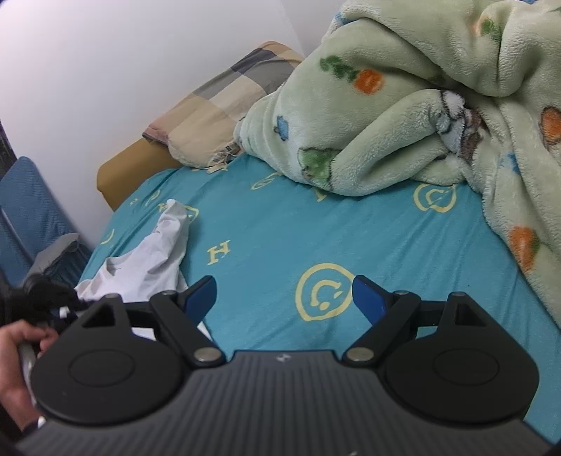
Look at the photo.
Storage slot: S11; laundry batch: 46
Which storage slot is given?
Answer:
Slot S11
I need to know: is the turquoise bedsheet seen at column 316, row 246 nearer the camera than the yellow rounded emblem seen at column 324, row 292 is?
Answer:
Nope
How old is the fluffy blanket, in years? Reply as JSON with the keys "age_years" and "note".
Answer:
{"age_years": null, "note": "The blanket's age can't be told from the photo."}
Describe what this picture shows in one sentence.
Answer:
Two black gripper fingers are in front of a bed with a teal sheet, a fluffy patterned blanket on the right and a crumpled white cloth on the left.
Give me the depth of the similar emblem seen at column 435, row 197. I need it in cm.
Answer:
32.3
